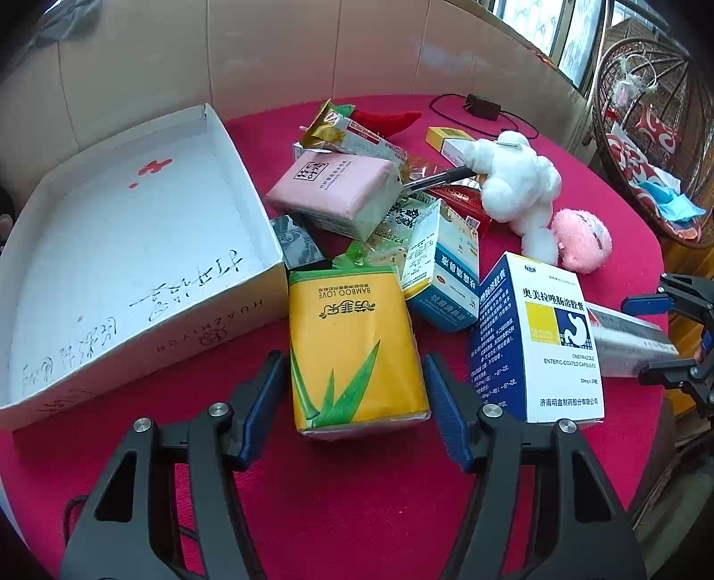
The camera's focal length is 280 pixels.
[request] Give me the depth of the yellow tissue pack at (x=351, y=348).
A. 104 mm
B. 51 mm
C. 12 mm
D. 25 mm
[reply] A. 104 mm
[request] Is the round table at (x=357, y=513) more distant from the camera than 200 mm?
A. No
B. Yes
[reply] A. No
[request] how about the surface at (x=338, y=208), is it farther than 300 mm from the camera
A. No
B. Yes
[reply] A. No
[request] How much distance separates the camera from the surface at (x=379, y=495)?
A. 94 mm
B. 45 mm
[reply] A. 94 mm
[request] I want to know how far the yellow tissue pack at (x=351, y=348) is from the surface at (x=379, y=495).
A. 67 mm
B. 102 mm
C. 155 mm
[reply] A. 67 mm
[request] Identify the one closer to the camera: the surface at (x=404, y=224) or the surface at (x=242, y=379).
A. the surface at (x=404, y=224)
B. the surface at (x=242, y=379)
[reply] B. the surface at (x=242, y=379)
[request] How far is the round table at (x=357, y=513) to the surface at (x=451, y=67)?
A. 355 mm
B. 1515 mm
C. 733 mm
D. 172 mm
[reply] C. 733 mm
[request] Please report the distance between the lens and the surface at (x=291, y=429).
A. 51 mm
B. 108 mm
[reply] B. 108 mm
